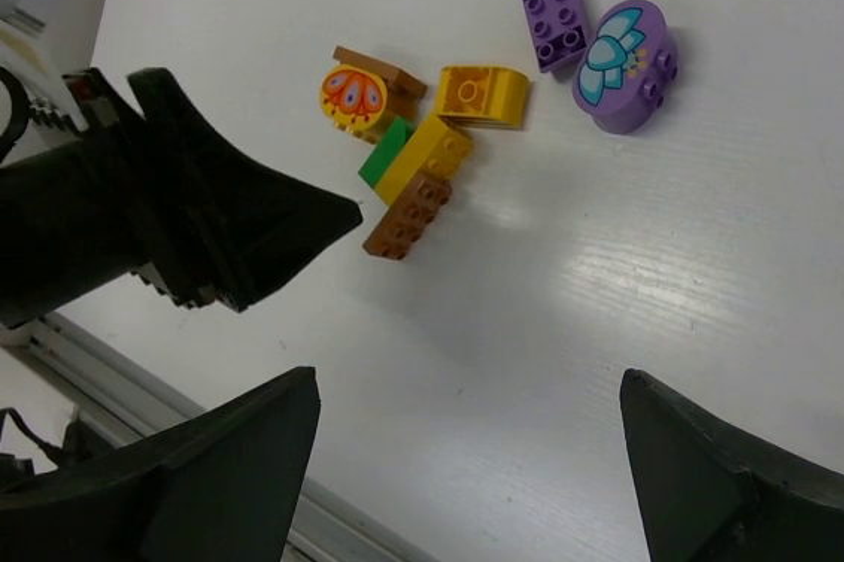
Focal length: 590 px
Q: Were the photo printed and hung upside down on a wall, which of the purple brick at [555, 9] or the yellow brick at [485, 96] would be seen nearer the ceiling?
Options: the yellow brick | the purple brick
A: the yellow brick
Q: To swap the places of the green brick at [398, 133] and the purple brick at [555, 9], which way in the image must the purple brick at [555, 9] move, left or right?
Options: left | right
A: left
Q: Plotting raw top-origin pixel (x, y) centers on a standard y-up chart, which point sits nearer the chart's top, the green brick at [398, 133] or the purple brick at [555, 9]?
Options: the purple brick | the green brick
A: the green brick
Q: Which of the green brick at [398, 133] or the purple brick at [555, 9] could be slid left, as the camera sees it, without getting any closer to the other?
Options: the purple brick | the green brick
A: the green brick
